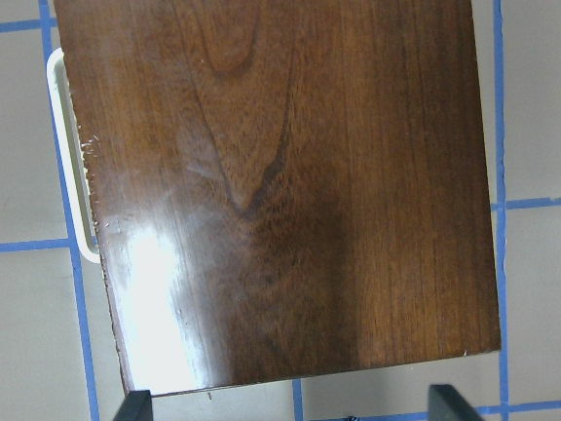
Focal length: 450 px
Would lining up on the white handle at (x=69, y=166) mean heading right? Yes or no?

No.

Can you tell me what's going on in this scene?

A flat wooden panel with visible grain fills most of the view, with a bright patch of light reflecting off it. A white object with a rounded outline peeks out from under its left edge. Beneath them is a pale surface crossed by a grid of lines, and two dark gripper tips show at the bottom.

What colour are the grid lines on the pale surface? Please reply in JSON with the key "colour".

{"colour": "blue"}

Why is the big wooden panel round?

It isn't round; the wooden panel has straight sides and looks rectangular.

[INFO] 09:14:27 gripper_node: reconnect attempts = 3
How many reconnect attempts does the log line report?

3 attempts

